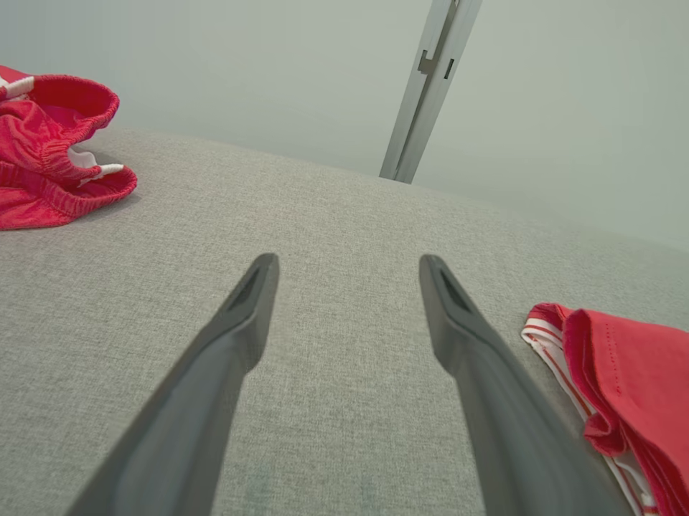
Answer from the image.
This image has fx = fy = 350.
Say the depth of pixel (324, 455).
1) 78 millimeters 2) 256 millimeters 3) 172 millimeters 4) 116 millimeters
3

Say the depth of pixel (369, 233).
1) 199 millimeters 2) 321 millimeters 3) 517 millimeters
2

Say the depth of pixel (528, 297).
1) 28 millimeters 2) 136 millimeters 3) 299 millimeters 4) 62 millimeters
3

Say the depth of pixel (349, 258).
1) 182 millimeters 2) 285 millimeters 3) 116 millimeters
2

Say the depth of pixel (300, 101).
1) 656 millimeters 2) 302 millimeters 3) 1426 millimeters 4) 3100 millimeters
1

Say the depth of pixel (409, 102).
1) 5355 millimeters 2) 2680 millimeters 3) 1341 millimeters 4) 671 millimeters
4

